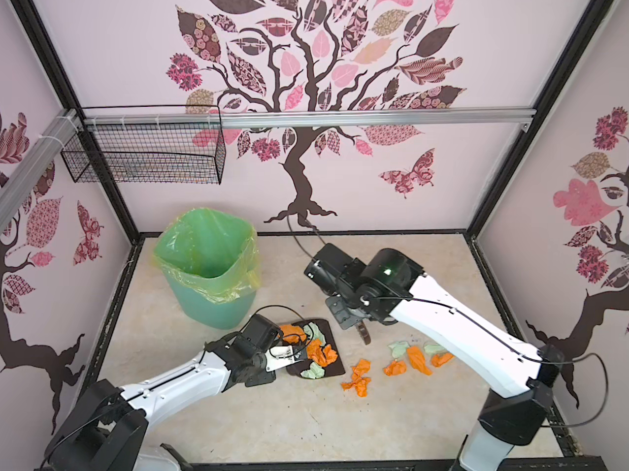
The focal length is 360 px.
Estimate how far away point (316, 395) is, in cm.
88.4
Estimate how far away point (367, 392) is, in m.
0.884
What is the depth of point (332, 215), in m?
1.237
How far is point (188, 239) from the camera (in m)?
0.934
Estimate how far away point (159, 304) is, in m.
1.046
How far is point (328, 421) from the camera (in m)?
0.849
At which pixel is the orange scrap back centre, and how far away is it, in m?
(358, 371), 0.901 m
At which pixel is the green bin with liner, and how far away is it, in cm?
(209, 259), 107.5 cm
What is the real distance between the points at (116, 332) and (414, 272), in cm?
84.5
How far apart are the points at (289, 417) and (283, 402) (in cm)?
3.9
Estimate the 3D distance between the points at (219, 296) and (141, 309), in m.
0.346
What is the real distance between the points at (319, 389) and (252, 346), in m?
0.306
